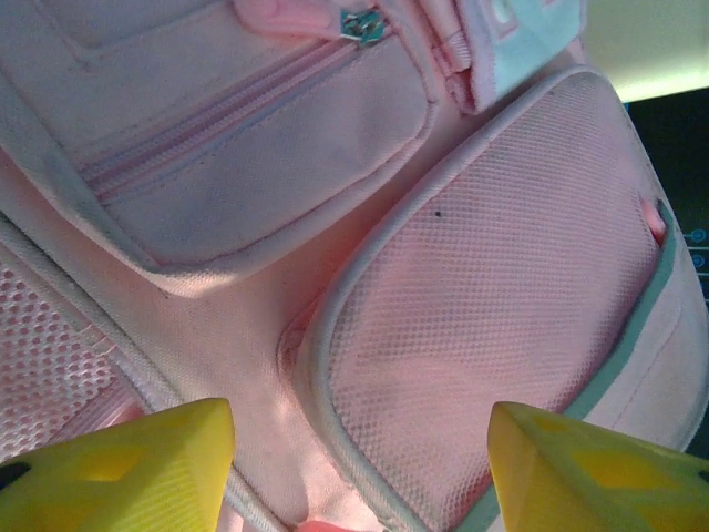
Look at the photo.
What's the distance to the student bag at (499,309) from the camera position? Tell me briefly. Seen from the camera, the student bag at (499,309) lies at a depth of 14 cm.
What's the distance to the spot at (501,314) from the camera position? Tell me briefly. Seen from the camera, the spot at (501,314) lies at a depth of 14 cm.
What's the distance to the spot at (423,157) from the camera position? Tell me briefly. Seen from the camera, the spot at (423,157) lies at a depth of 14 cm.
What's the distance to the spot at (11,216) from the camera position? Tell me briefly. Seen from the camera, the spot at (11,216) lies at a depth of 9 cm.
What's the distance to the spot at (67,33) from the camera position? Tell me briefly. Seen from the camera, the spot at (67,33) lies at a depth of 9 cm.
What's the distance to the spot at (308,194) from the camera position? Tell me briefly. Seen from the camera, the spot at (308,194) lies at a depth of 11 cm.
